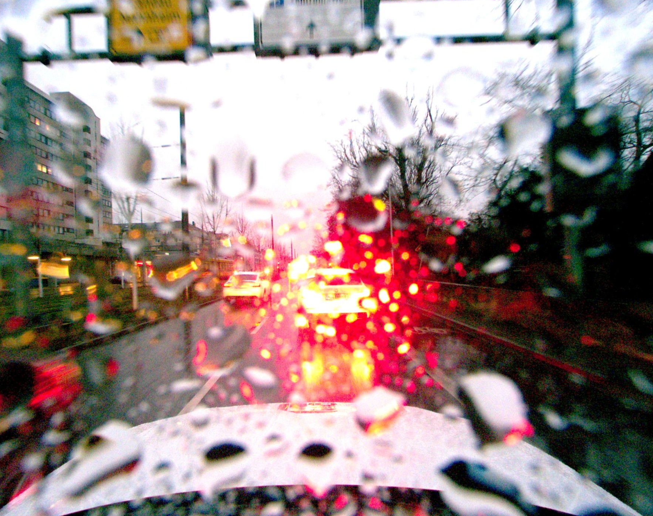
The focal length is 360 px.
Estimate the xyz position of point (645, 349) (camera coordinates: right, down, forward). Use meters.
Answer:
(4.42, 1.27, 5.33)

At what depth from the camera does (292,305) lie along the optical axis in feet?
27.0

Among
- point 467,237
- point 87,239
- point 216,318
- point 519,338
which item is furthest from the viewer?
point 87,239

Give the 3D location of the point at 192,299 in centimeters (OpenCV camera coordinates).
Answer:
(-619, 189, 1599)

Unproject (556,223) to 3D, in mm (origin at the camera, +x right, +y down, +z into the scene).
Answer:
(9120, -1339, 15145)

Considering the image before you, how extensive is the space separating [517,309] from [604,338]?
2365 mm

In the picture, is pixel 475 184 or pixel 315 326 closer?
pixel 315 326

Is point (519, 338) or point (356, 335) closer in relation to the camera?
point (519, 338)

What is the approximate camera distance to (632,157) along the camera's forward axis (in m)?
11.0

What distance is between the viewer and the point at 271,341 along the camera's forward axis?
7.70 m

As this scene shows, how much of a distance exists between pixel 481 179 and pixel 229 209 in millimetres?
14106

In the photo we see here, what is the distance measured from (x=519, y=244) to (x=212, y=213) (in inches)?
659

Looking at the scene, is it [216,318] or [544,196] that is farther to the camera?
[216,318]

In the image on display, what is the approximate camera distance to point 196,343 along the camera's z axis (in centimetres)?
713

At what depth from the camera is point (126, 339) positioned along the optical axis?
303 inches

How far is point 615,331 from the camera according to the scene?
576cm

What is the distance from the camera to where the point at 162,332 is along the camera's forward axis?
8430 mm

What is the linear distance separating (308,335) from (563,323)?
4.90 meters

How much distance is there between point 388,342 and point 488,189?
362 inches

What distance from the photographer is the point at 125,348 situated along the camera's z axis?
663 cm

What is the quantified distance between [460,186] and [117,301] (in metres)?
15.7

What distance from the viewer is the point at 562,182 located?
7.03m

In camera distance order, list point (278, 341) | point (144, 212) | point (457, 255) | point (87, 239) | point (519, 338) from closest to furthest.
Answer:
point (519, 338), point (278, 341), point (144, 212), point (457, 255), point (87, 239)
